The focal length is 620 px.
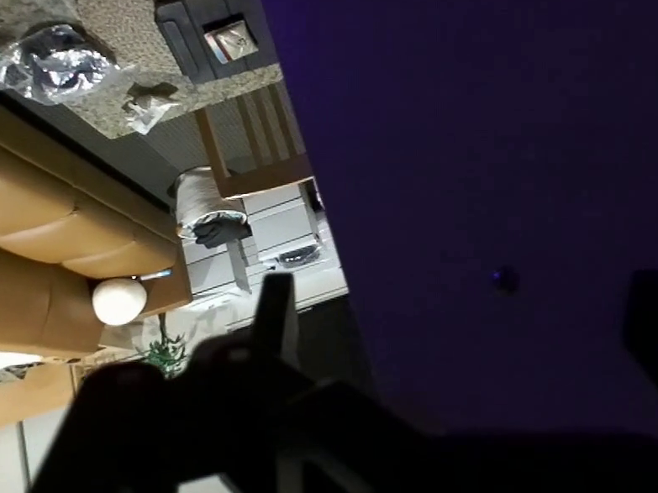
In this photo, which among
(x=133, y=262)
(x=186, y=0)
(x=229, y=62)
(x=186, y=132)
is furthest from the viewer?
(x=133, y=262)

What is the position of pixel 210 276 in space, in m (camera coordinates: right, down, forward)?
(-0.903, 0.231, 4.748)

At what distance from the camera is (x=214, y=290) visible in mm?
4750

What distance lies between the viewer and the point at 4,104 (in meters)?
2.79

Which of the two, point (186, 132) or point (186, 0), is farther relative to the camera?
point (186, 132)

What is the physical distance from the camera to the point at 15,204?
2.93 metres

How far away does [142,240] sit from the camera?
3938mm

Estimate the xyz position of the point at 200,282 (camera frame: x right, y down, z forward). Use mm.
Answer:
(-979, 276, 4751)

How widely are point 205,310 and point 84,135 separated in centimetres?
215.6

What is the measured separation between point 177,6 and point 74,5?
151 millimetres

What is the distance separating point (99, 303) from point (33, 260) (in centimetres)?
63.0

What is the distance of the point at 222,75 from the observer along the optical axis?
1.13 m

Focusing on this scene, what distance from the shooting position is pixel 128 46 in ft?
3.48

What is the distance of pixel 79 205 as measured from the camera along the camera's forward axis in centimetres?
327.8

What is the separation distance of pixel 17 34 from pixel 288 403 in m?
1.07

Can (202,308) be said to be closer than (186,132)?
No

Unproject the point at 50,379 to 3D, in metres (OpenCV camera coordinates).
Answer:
(-2.156, 1.029, 4.868)

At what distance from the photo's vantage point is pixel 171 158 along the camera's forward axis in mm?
3743

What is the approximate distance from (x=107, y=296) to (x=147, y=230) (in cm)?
68.8

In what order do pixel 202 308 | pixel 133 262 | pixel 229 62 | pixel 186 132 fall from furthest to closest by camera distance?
pixel 202 308, pixel 133 262, pixel 186 132, pixel 229 62

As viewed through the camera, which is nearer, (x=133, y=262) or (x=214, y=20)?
(x=214, y=20)

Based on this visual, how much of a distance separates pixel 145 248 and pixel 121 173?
50.2 cm

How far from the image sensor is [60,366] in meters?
4.87
